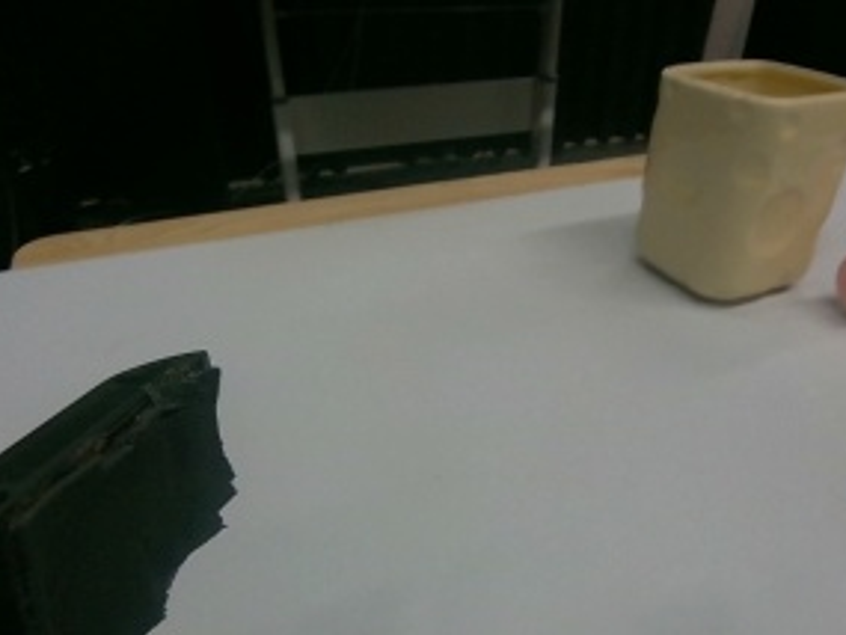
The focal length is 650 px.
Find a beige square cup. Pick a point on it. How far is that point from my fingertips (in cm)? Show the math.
Where the fingertips would meet: pixel (532, 399), depth ≈ 11.4 cm
Beige square cup: pixel (758, 120), depth ≈ 29.9 cm
Ahead = object depth - fingertip depth = 29.9 - 11.4 = 18.5 cm
Right of the fingertips ≈ 12.1 cm
Down from the fingertips ≈ -11.8 cm
Total distance = √(ahead² + right² + down²) = √(18.5² + 12.1² + (-11.8)²) = 25.1 cm
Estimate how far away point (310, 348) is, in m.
0.315
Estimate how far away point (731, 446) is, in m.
0.266
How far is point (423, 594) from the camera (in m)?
0.205
